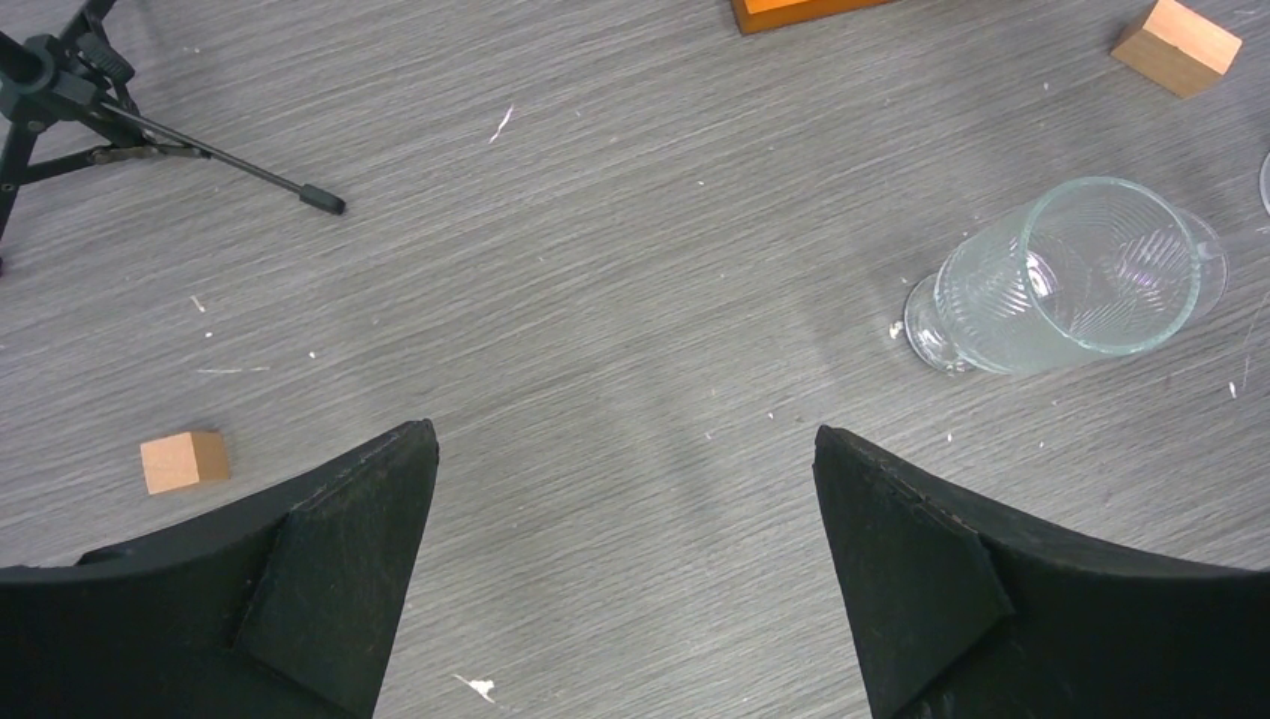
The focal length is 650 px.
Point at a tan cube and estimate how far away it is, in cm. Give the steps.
Position in the image: (183, 457)
Opposite edges: (180, 435), (189, 485)
Apparent span = √((189 - 180)² + (485 - 435)²) = 51 px
True span ≈ 2.4 cm
Depth = focal length · true span / apparent span = 650 · 2.4 / 51 = 30.6 cm
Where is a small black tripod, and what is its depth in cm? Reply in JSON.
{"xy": [63, 74], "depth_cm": 27.9}
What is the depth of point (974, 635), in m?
0.081
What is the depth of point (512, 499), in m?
0.327
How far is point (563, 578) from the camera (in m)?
0.323
